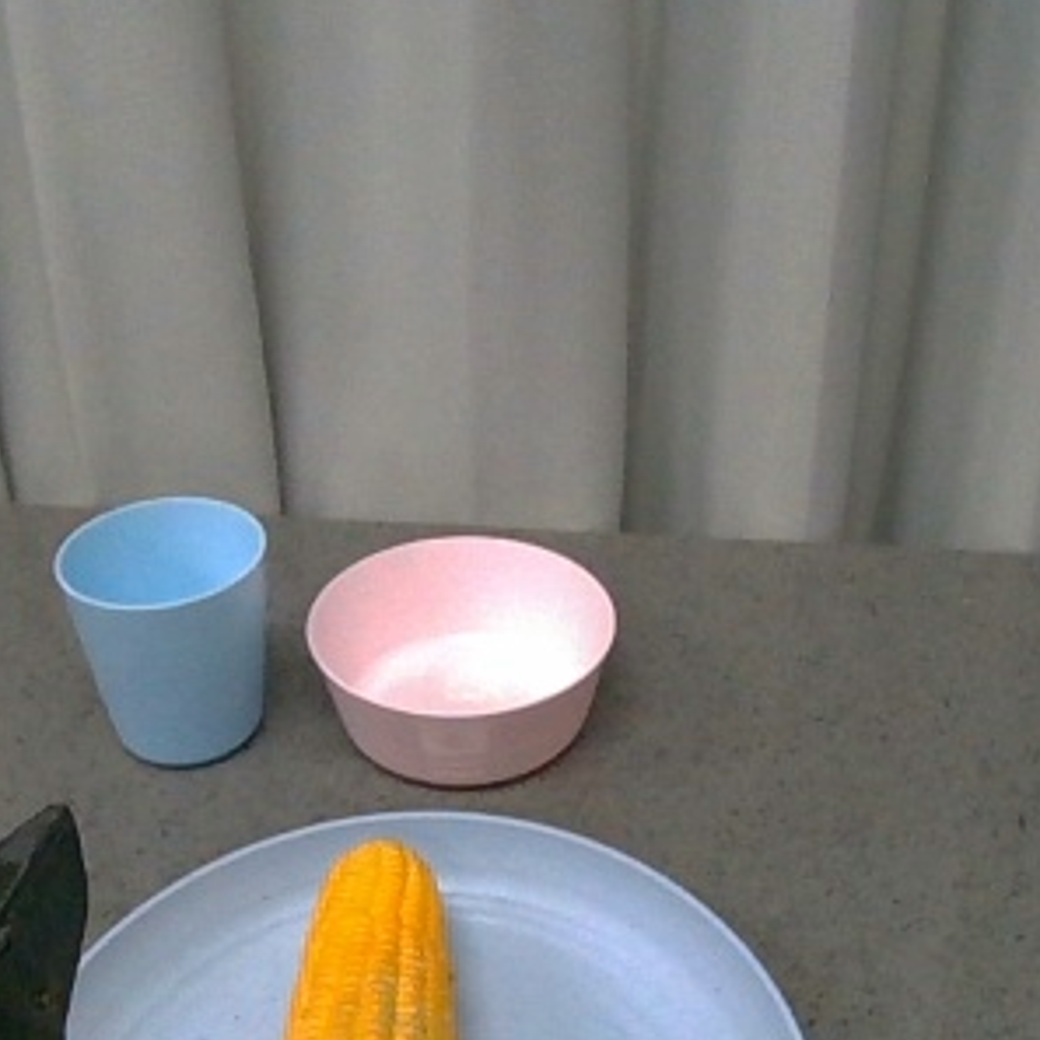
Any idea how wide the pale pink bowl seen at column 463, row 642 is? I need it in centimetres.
11.2cm
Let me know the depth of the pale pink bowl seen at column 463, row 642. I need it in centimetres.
59.0cm
